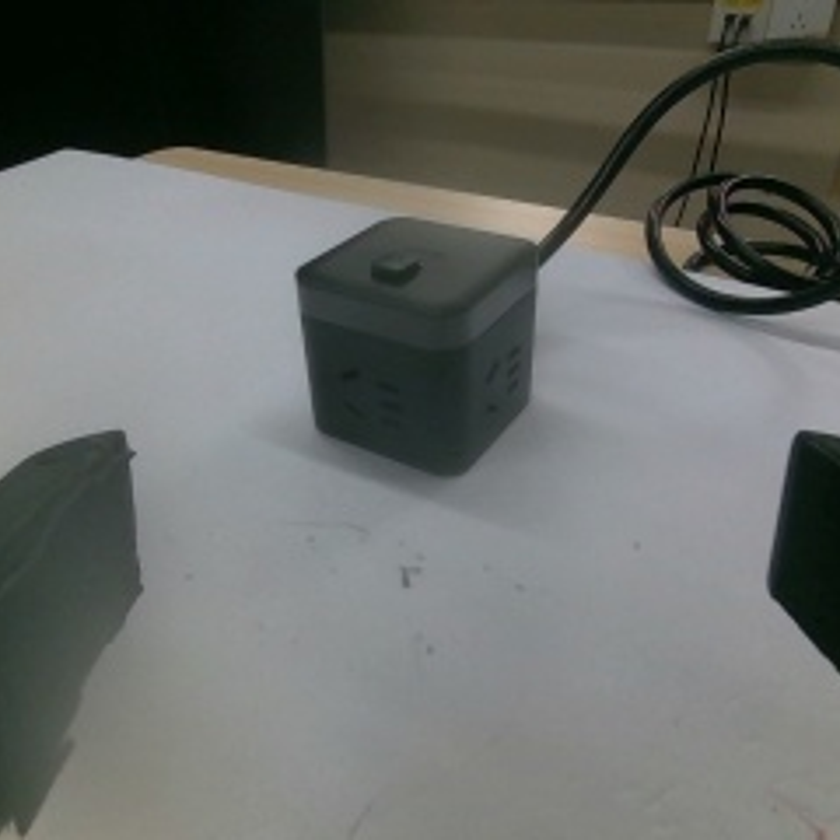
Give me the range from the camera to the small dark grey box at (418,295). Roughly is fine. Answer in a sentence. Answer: Measured from the camera, the small dark grey box at (418,295) is 211 millimetres away.
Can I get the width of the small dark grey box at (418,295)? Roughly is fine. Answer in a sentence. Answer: Edge to edge, the small dark grey box at (418,295) spans 73 millimetres.
